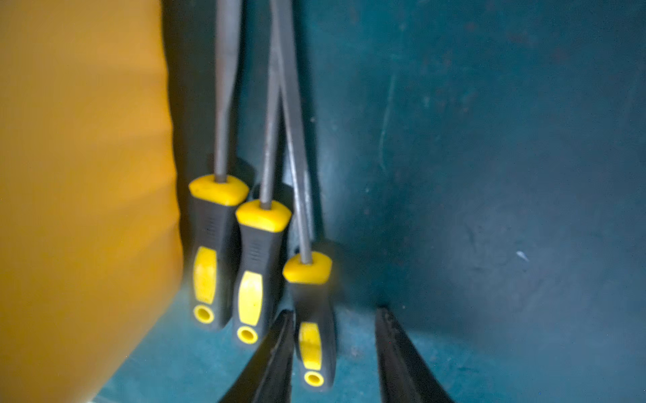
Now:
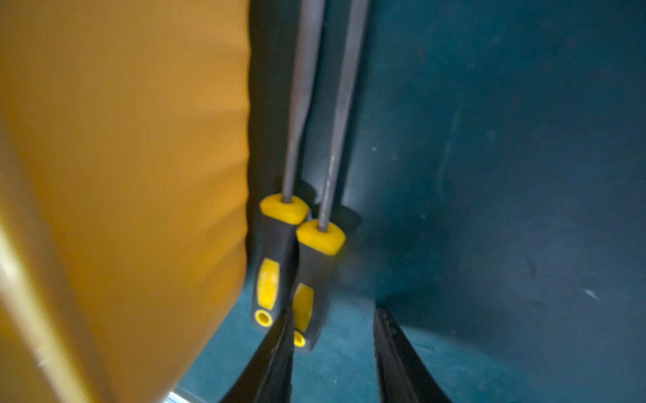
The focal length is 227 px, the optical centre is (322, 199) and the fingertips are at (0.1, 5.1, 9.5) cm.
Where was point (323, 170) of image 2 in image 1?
[261, 142]
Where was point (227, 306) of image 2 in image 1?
[162, 304]
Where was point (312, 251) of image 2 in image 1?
[255, 231]
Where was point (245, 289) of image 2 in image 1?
[184, 285]
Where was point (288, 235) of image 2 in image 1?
[225, 218]
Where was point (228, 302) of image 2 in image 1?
[163, 300]
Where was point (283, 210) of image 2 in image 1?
[217, 190]
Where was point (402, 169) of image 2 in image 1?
[343, 140]
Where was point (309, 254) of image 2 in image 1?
[252, 235]
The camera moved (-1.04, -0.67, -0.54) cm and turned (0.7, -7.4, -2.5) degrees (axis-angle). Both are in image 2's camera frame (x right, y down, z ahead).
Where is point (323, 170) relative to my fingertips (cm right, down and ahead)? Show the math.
Match in image 1: (261, 142)
Lens distortion: small
Without the rotation = (261, 142) rotated by (-0.7, 7.4, 2.5) degrees = (294, 144)
Parallax in x = 294 - 323 = -29 px
Pixels from centre = 294 - 322 = -28 px
Depth = (focal length · move right - pixels from centre · move ahead) / parallax = (227 · (-1.04) - (-28) · (-0.54)) / (-29) = (-236.08 - 15.12) / (-29) = -251.2 / (-29) = 8.7 cm
Right of the camera = (x - centre x) · depth / focal length = (323 - 322) · 8.7 / 227 = 0.0 cm
Down from the camera = (y - centre y) · depth / focal length = (170 - 199) · 8.7 / 227 = -1.1 cm
Offset = (right, down, depth) - fingertips = (0.0, -1.1, 8.7) - (0.1, 5.1, 9.5) = (-0.1, -6.2, -0.8) cm
If I closed now, would that point be between the fingertips? no
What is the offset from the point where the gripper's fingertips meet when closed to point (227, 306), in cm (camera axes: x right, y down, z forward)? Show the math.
Match in image 1: (162, 304)
Lens distortion: small
Without the rotation = (162, 304) rotated by (-0.7, 7.4, 2.5) degrees = (198, 293)
Parallax in x = 198 - 227 = -29 px
Pixels from centre = 198 - 322 = -124 px
Depth = (focal length · move right - pixels from centre · move ahead) / parallax = (227 · (-1.04) - (-124) · (-0.54)) / (-29) = (-236.08 - 66.96) / (-29) = -303.04 / (-29) = 10.4 cm
Right of the camera ≈ -4.4 cm
Down from the camera ≈ 4.6 cm
Offset = (right, down, depth) - fingertips = (-4.4, 4.6, 10.4) - (0.1, 5.1, 9.5) = (-4.5, -0.5, 0.9) cm
If I closed now, would that point be between the fingertips? maybe
